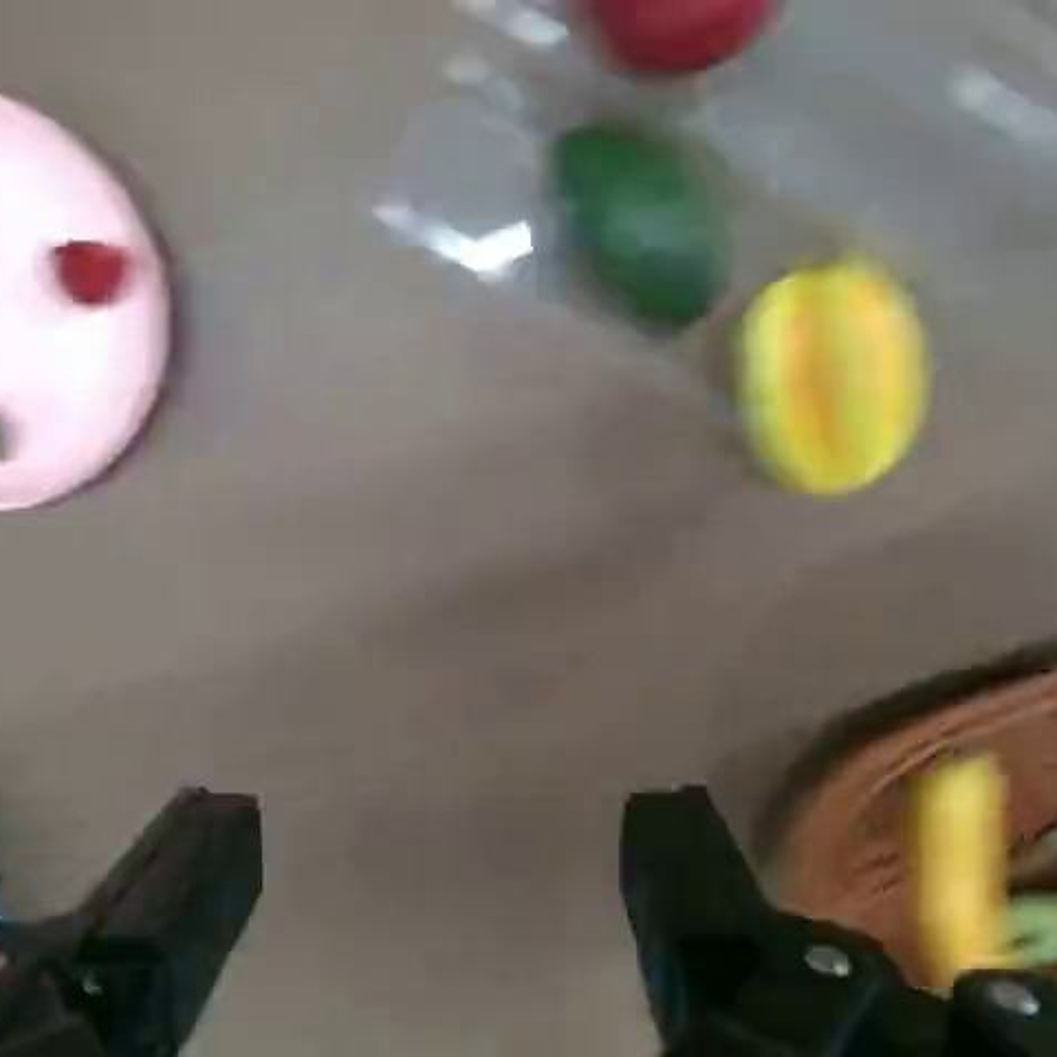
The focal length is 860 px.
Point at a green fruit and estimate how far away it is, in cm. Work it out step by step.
Location: (644, 214)
Opposite edges: (620, 123), (670, 324)
Size in pixels = √((670 - 620)² + (324 - 123)²) = 207 px
Physical size ≈ 8.6 cm
Distance from the camera = focal length × physical size / size in pixels = 860 × 8.6 / 207 = 35.7 cm
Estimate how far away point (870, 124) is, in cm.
42.4
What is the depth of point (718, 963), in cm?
9.7
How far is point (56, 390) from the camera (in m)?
0.426
